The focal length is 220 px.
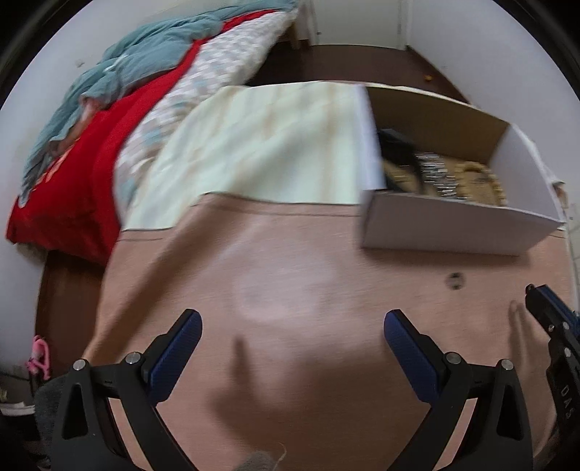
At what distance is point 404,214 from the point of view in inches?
4.38

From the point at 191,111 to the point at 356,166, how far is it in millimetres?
304

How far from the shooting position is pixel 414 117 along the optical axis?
0.519 feet

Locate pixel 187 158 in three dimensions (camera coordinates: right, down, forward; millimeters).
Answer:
(-125, -104, 231)

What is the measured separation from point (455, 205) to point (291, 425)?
173 millimetres

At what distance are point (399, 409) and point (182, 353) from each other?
14.4 centimetres

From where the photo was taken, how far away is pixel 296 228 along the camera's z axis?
0.581 ft

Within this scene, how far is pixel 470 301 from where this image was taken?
13.0 cm

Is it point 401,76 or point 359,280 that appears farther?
point 401,76

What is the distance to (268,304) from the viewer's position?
0.156 metres

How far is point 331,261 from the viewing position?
162mm

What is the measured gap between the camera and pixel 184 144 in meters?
0.247

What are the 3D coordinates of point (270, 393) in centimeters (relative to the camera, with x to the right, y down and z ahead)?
(-1.5, 10.3, 13.0)

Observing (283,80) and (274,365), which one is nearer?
(274,365)

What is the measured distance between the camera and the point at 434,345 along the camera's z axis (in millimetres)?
71

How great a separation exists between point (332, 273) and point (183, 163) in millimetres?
207

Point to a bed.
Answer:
(108,120)

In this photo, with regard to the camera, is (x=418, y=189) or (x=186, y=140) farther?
(x=186, y=140)
